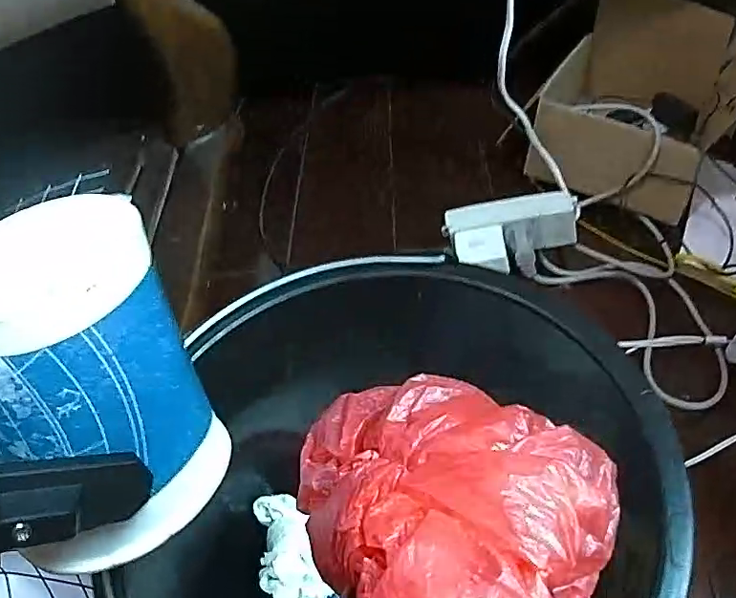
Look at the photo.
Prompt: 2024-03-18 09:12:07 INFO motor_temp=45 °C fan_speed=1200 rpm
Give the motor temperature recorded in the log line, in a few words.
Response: 45 °C

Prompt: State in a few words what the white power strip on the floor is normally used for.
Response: Powering several electrical devices

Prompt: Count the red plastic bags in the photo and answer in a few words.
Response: One red bag

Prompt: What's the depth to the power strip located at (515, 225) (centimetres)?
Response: About 57.2 centimeters.

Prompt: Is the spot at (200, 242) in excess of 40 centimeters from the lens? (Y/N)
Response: Y.

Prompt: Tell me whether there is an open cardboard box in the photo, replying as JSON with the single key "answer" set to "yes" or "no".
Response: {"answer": "yes"}

